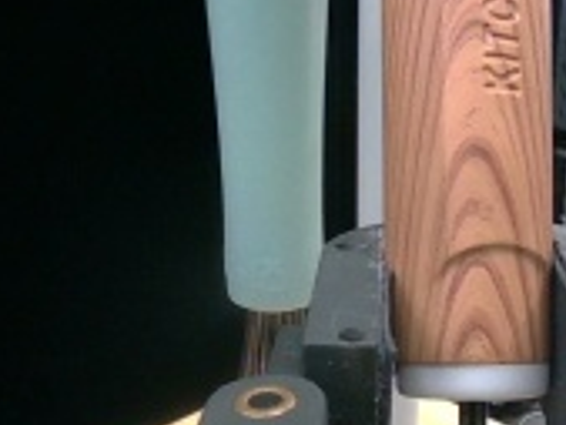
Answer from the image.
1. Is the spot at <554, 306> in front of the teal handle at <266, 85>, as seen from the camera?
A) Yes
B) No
A)
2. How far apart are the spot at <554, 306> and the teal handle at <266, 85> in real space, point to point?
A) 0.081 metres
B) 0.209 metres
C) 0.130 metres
A)
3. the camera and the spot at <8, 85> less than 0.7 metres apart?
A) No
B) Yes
A)
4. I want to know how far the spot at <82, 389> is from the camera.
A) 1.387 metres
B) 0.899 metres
A)
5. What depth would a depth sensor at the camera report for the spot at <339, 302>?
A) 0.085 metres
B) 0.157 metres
A)
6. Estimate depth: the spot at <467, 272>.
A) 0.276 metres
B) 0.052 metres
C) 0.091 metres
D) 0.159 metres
C)
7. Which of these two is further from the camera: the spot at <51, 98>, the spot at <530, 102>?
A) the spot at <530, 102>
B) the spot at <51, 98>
B)
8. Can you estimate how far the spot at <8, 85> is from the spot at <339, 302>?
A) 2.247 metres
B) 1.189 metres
B)
